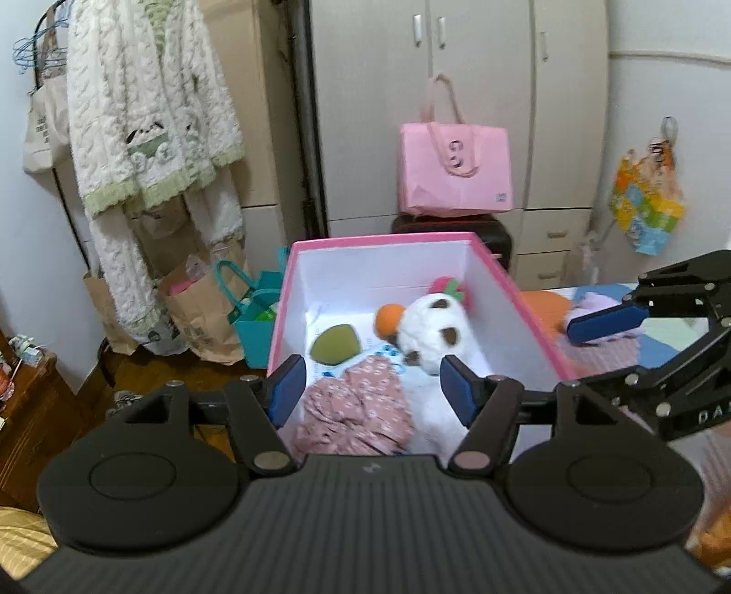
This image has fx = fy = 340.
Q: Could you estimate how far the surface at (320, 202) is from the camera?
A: 1084 mm.
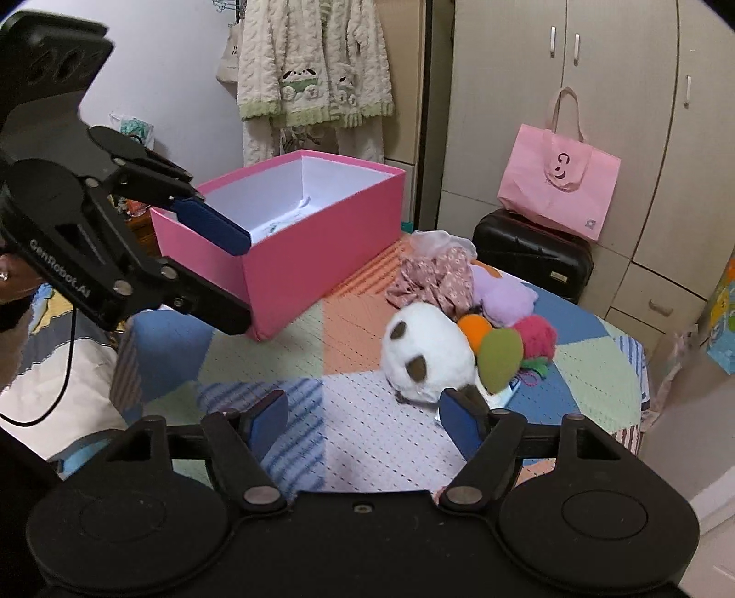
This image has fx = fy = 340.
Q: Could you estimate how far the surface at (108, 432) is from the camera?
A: 509 mm.
